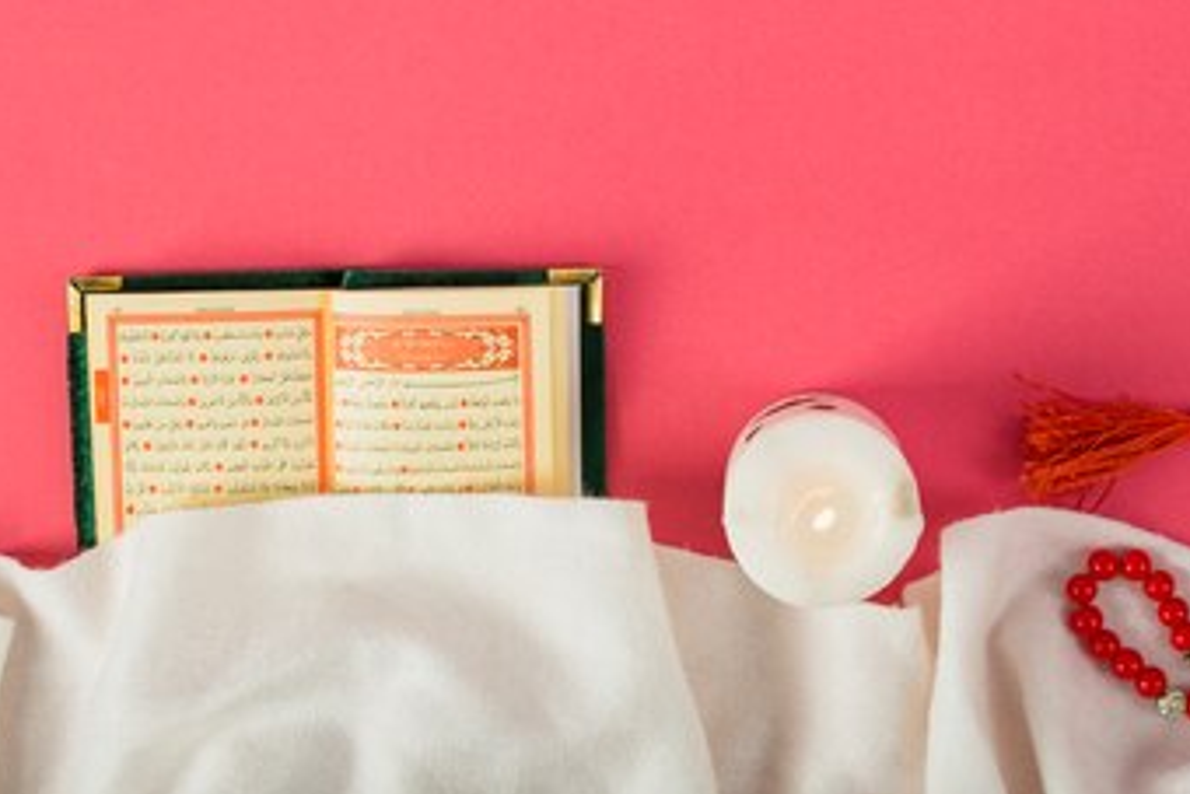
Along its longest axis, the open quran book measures 13.9 centimetres.
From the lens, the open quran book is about 71.7 centimetres away.
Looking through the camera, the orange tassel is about 71.3 centimetres away.
